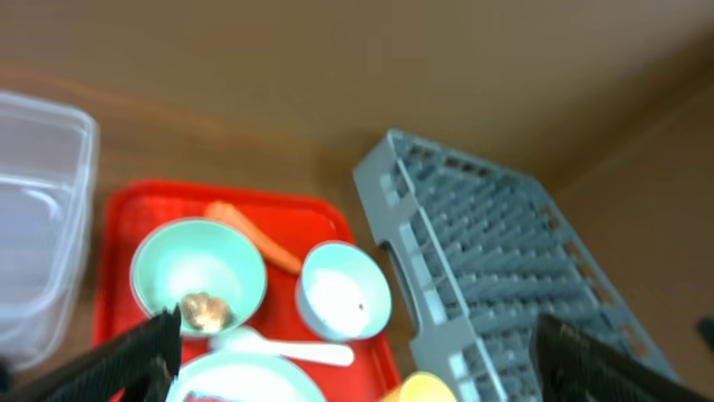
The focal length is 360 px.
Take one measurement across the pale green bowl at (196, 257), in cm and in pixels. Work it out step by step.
Real size ≈ 12.1 cm
Edges: (134, 259), (266, 285)
Apparent size = sqrt((266 - 134)^2 + (285 - 259)^2) = 135 px
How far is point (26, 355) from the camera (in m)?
0.272
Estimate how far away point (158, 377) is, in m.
0.085
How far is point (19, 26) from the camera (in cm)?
39.4
